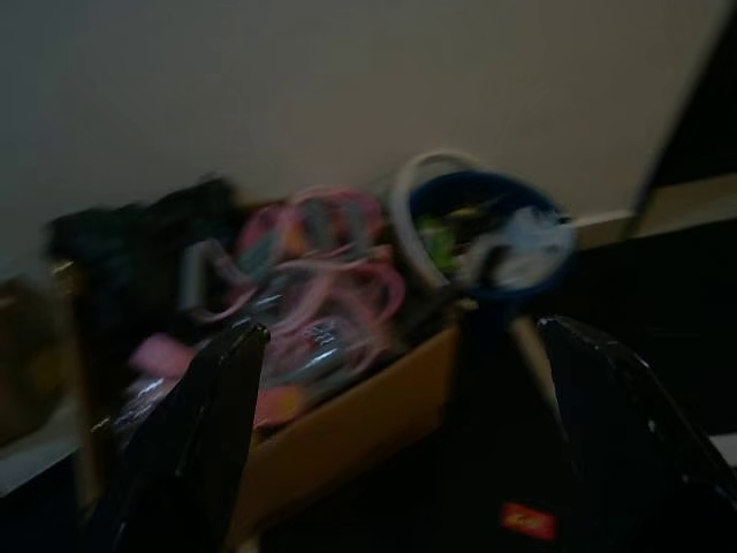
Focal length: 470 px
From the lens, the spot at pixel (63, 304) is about 70 cm away.
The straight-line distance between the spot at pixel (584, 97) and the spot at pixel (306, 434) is 76 cm.
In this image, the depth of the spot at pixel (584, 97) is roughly 88 cm.
